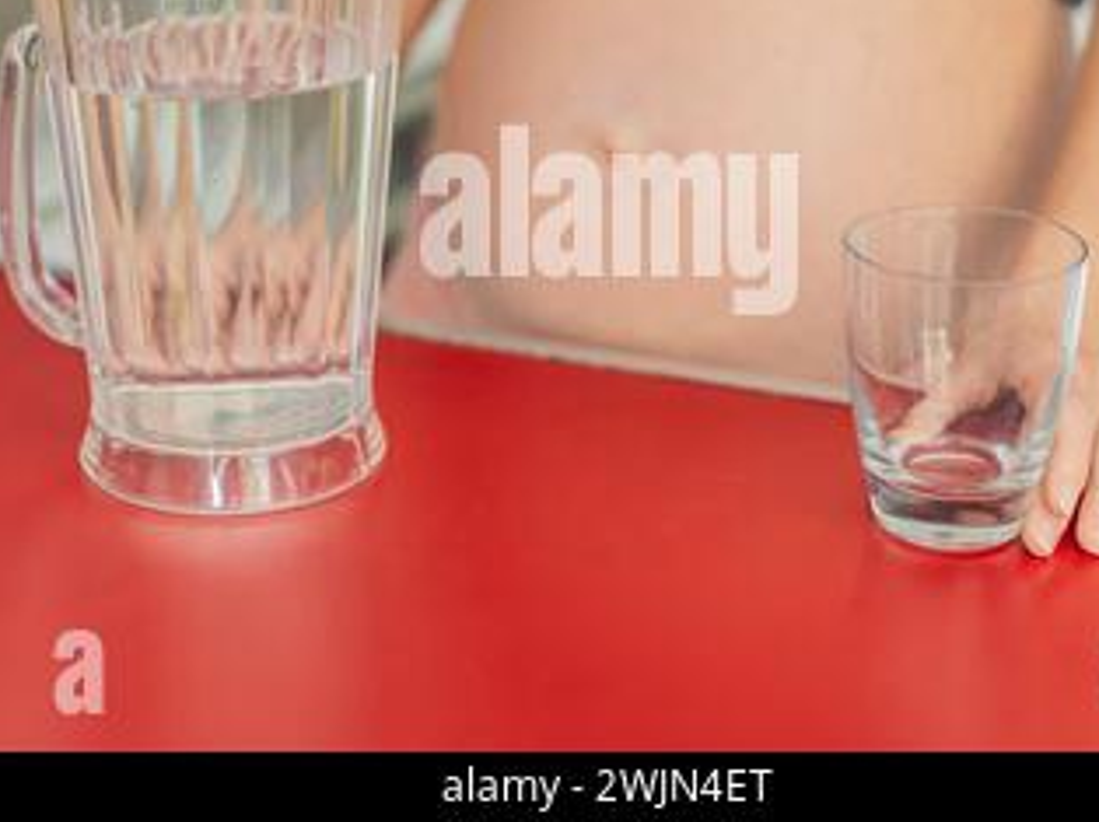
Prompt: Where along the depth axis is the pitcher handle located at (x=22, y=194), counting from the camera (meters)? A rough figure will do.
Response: 1.4 meters

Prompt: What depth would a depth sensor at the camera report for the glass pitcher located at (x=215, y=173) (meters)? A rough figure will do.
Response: 1.3 meters

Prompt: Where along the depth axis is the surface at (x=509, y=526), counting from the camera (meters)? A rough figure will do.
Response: 1.3 meters

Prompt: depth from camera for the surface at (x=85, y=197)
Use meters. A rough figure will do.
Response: 1.3 meters

